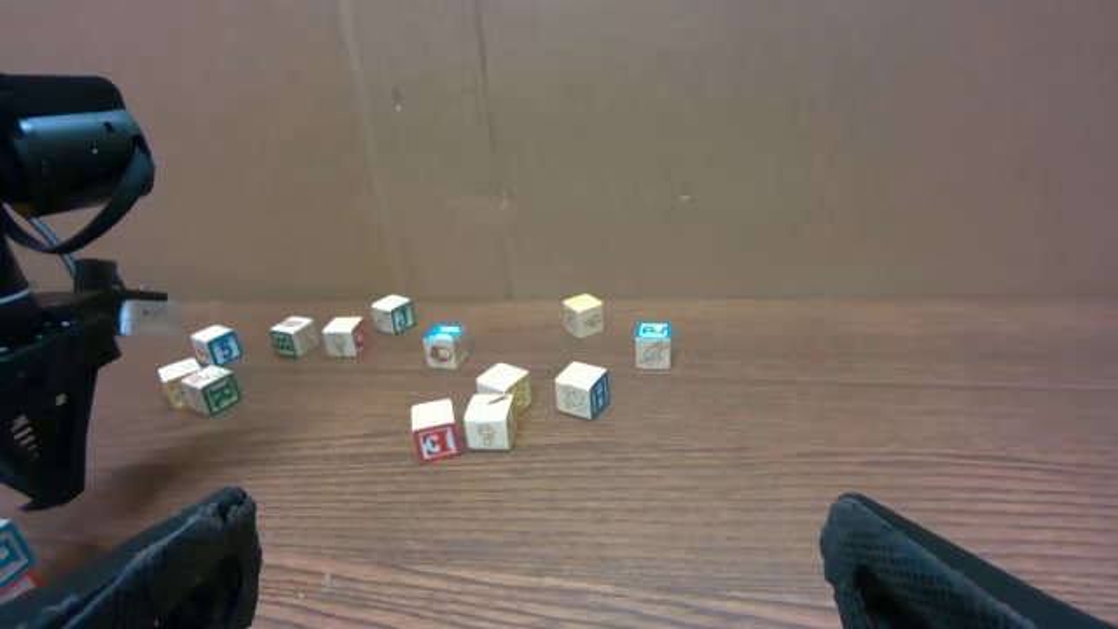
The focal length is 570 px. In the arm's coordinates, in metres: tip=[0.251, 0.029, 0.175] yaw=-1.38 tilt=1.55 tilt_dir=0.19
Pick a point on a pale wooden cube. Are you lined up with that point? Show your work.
Pale wooden cube: at (584, 378)
Spot straight below the gripper: below the image
Error right in the image ≈ 0.011 m
Error up in the image ≈ 0.298 m
Image right, in the arm's axes = (cos(yaw), sin(yaw)) = (cos(-1.38), sin(-1.38)) = (0.190, -0.982)
Image up, in the arm's axes = (-sin(yaw), cos(yaw)) = (0.982, 0.190)
Move = error right · image right + error up · image up = 0.011 · (0.190, -0.982) + 0.298 · (0.982, 0.190) = (0.295, 0.046) m
Target = tip + move = (0.251, 0.029) + (0.295, 0.046) = (0.546, 0.075) m
Length of the move = √(0.295² + 0.046²) = 0.299 m
Lined up (within 0.02 m)? 0.299 ≥ 0.02, so no
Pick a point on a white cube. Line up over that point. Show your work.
White cube: at (491, 420)
Spot straight below the gripper: below the image
Error right in the image ≈ -0.056 m
Error up in the image ≈ 0.253 m
Image right, in the arm's axes = (cos(yaw), sin(yaw)) = (cos(-1.38), sin(-1.38)) = (0.190, -0.982)
Image up, in the arm's axes = (-sin(yaw), cos(yaw)) = (0.982, 0.190)
Move = error right · image right + error up · image up = -0.056 · (0.190, -0.982) + 0.253 · (0.982, 0.190) = (0.238, 0.103) m
Target = tip + move = (0.251, 0.029) + (0.238, 0.103) = (0.489, 0.132) m
Length of the move = √(0.238² + 0.103²) = 0.259 m
Already lined up (within 0.02 m)? 0.259 ≥ 0.02, so no
